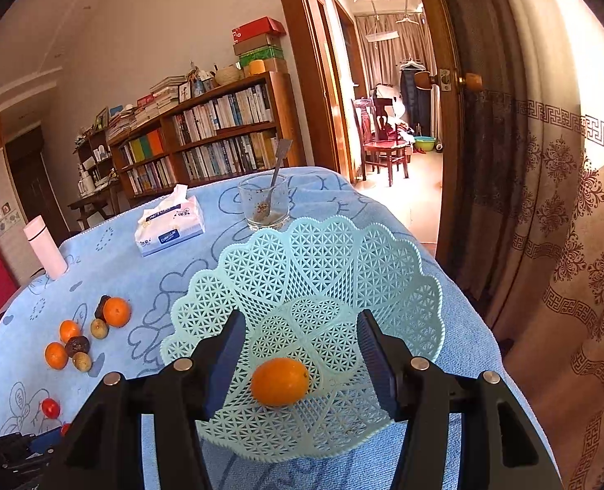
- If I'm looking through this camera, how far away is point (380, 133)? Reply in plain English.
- Roughly 2.74 m.
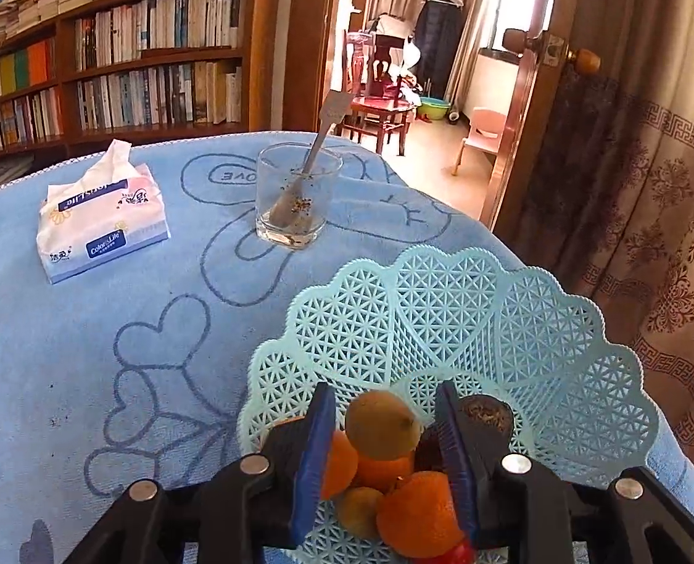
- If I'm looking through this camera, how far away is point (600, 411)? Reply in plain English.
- Roughly 0.18 m.
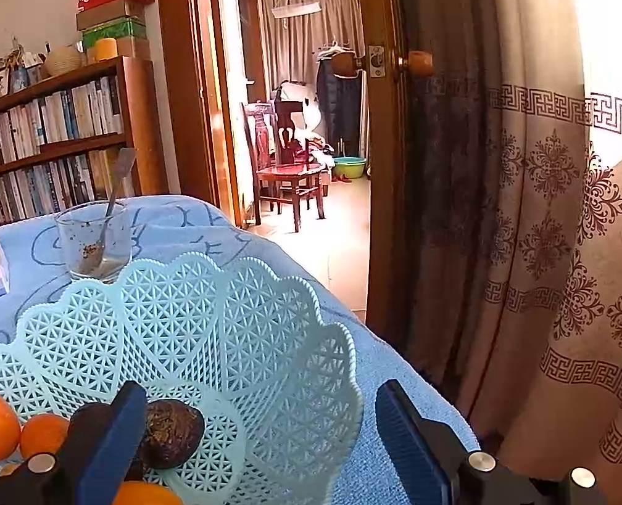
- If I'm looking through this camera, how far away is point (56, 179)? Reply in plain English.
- Roughly 1.18 m.
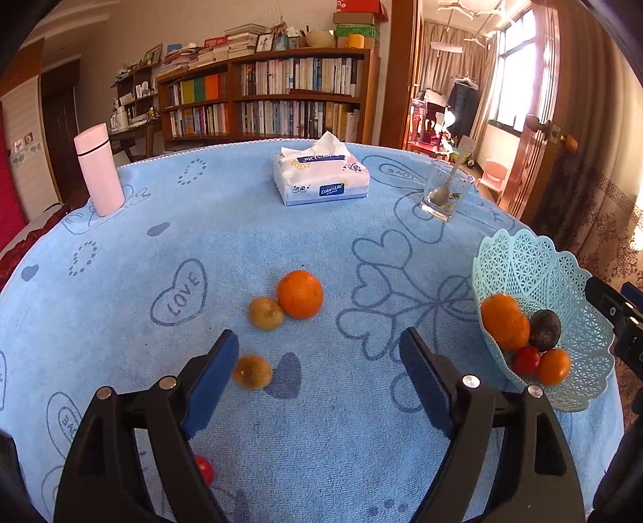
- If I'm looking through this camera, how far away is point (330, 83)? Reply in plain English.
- Roughly 1.00 m.
